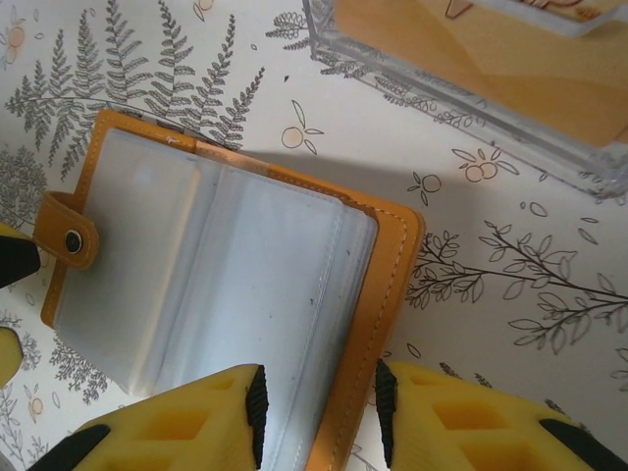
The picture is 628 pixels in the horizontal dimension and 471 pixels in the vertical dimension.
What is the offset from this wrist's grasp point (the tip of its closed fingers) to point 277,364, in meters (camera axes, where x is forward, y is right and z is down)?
(0.020, -0.013, 0.003)

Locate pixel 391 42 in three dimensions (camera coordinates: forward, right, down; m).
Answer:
(0.111, 0.022, -0.056)

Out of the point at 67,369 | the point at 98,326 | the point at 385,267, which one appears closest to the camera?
the point at 385,267

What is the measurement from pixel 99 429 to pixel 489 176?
113 millimetres

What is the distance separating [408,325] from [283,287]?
4.1cm

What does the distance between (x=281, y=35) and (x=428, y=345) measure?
0.12 metres

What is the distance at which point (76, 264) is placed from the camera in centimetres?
15.3

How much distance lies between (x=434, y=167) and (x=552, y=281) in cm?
4.7

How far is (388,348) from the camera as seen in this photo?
0.402 feet

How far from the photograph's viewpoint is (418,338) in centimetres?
11.9

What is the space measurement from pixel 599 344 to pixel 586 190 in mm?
42

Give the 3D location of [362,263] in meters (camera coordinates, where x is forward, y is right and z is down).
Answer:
(0.102, 0.012, 0.008)

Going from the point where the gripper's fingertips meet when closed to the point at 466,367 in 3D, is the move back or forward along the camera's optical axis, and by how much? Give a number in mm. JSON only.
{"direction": "forward", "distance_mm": 20}

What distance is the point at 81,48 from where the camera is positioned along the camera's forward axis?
0.18 meters

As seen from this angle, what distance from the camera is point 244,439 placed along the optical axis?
0.236ft

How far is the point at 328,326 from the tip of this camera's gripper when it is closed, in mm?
16

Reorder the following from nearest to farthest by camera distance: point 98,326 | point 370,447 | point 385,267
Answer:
1. point 385,267
2. point 370,447
3. point 98,326

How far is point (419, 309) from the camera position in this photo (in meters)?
0.12

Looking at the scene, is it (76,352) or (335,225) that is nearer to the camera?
(335,225)

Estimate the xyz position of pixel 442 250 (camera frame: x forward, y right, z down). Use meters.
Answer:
(0.118, 0.039, 0.005)

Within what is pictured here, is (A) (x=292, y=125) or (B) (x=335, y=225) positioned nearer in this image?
(B) (x=335, y=225)

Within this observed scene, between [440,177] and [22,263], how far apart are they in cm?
17.6

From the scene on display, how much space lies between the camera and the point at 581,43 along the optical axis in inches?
3.15

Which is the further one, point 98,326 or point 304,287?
point 98,326

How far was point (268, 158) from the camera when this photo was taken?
0.14 m

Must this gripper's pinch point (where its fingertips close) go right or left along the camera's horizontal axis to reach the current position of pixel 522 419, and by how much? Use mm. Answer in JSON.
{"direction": "right", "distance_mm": 33}

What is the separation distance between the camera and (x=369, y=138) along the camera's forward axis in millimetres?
128
